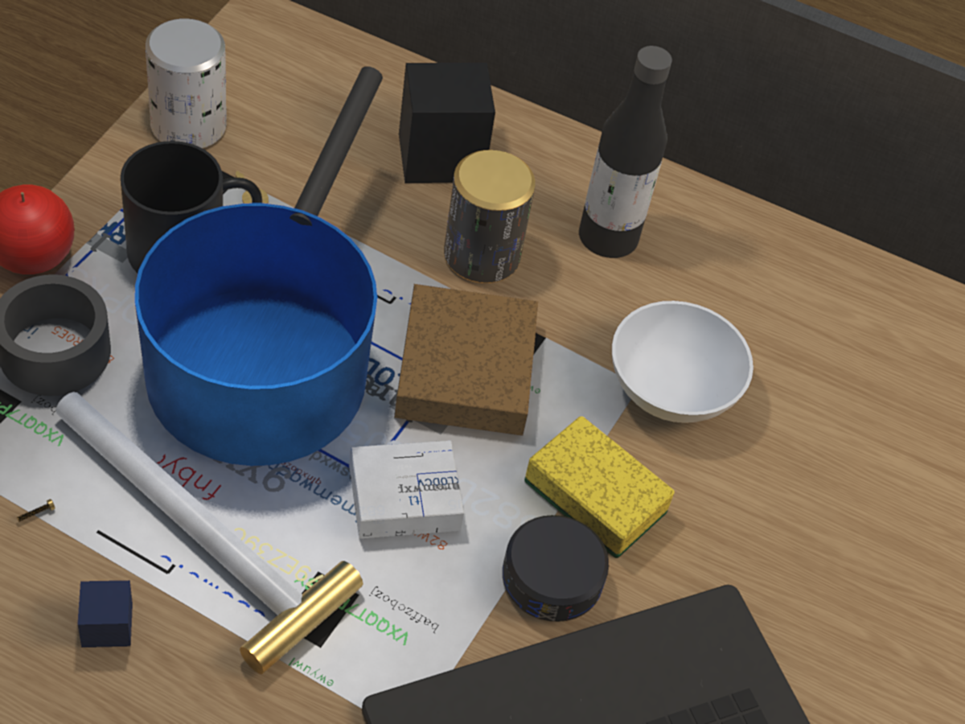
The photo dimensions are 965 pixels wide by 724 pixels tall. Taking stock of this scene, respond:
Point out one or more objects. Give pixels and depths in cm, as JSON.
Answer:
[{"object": "pot", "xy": [261, 318], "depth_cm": 149.6}]

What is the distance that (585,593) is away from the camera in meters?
1.325

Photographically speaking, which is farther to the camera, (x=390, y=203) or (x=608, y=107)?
(x=608, y=107)

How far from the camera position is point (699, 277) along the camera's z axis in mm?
1592

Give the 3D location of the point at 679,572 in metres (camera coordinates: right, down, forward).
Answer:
(0.165, 0.177, 1.388)

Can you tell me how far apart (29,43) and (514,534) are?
177.9 centimetres

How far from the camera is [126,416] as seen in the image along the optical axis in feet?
4.661

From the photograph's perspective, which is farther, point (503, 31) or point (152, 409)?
point (503, 31)

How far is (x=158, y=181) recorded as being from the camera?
152.0 centimetres

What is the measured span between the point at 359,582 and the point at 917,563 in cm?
48.3

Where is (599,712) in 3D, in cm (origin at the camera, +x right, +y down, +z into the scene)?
(9.1, 27.3, 128.8)

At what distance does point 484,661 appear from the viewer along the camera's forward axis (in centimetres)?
130.4

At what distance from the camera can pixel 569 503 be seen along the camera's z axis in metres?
1.391

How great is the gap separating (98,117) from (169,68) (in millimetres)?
1229

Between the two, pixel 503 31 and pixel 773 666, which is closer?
pixel 773 666

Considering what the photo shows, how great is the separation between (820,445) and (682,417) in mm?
142

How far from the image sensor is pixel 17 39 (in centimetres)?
279.6

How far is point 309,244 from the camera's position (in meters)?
1.456
